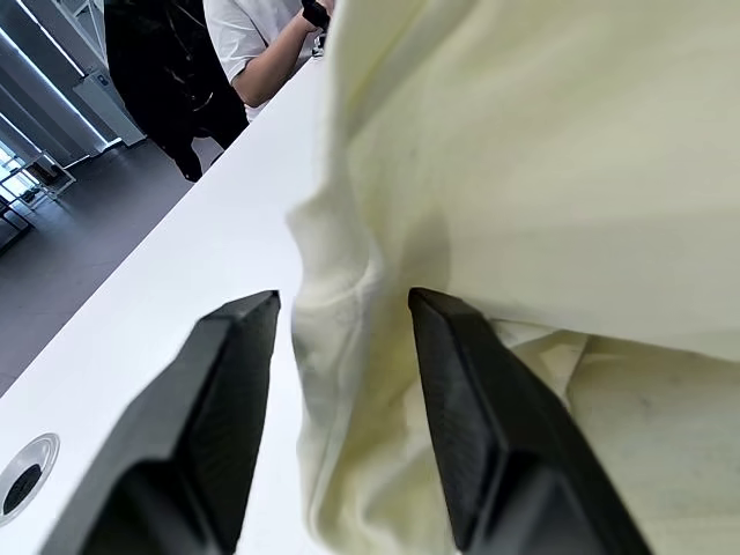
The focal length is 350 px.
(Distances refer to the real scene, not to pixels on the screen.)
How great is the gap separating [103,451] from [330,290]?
0.050 meters

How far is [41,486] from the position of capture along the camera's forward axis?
0.238m

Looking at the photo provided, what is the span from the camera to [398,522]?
9.9 centimetres

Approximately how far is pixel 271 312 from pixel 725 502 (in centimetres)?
13.2

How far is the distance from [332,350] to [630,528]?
0.201 feet

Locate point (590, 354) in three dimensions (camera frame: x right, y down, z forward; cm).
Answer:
(7.2, 2.0, 11.4)

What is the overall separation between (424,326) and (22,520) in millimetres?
315

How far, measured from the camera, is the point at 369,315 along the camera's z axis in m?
0.084

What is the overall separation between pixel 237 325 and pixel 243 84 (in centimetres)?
104.2

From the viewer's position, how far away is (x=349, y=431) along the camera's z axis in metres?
0.100

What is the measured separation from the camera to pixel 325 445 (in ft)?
0.303

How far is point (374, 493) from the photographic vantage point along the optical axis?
10.1 centimetres

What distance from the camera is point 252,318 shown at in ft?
0.250

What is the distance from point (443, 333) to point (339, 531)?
0.237 ft

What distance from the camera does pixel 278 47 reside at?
87.1cm

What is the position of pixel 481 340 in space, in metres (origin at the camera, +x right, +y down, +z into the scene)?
(0.022, 0.009, 0.067)

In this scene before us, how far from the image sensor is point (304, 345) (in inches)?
3.42

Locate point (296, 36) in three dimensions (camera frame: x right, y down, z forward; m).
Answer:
(-0.175, -0.626, 0.856)
